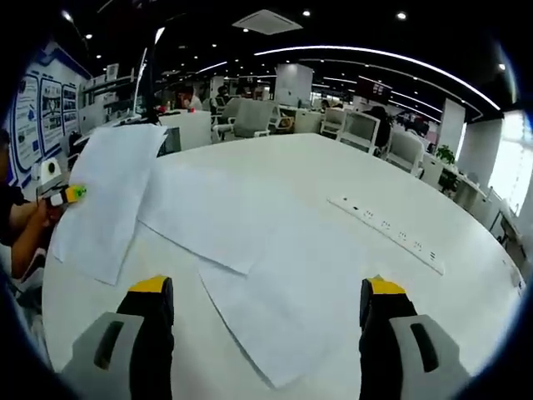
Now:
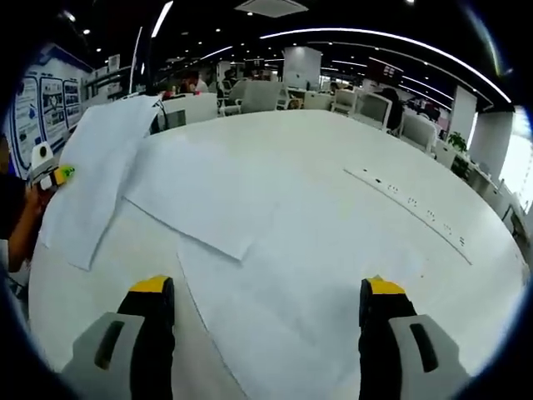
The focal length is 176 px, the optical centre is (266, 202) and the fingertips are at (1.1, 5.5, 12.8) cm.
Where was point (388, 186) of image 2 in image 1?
[365, 212]
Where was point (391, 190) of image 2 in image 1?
[366, 215]
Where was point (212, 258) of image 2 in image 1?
[225, 275]
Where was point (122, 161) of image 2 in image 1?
[136, 187]
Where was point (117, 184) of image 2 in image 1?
[135, 209]
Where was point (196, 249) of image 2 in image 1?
[211, 268]
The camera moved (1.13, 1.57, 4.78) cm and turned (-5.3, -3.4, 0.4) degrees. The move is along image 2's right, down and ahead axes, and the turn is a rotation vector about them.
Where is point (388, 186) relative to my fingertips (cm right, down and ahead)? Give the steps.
Match in image 1: (365, 212)
Lens distortion: too large to triangulate
Estimated depth ≈ 24.0 cm
Right of the camera ≈ 20.2 cm
Down from the camera ≈ -2.6 cm
Offset = (right, down, depth) - fingertips = (20.2, -2.6, 24.0) - (1.1, 5.5, 12.8) = (19.1, -8.1, 11.2) cm
Would closing now pinch that exact spot? no
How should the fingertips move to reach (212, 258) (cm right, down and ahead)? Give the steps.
Match in image 1: (225, 275)
Lens distortion: small
With the camera's turn undone = (225, 275) rotated by (5.3, 3.4, -0.4) degrees = (237, 256)
Disparity in x = 237 - 212 = 25 px
Pixels from centre = 237 - 266 = -29 px
Depth = (focal length × move right - pixels from centre × move ahead) / disparity = (176 × 1.13 - (-29) × 4.78) / 25 = (198.88 - (-138.62)) / 25 = 337.5 / 25 = 13.5 cm
Right of the camera ≈ -4.5 cm
Down from the camera ≈ 4.7 cm
Offset = (right, down, depth) - fingertips = (-4.5, 4.7, 13.5) - (1.1, 5.5, 12.8) = (-5.6, -0.8, 0.7) cm
Would closing now pinch that exact spot? no
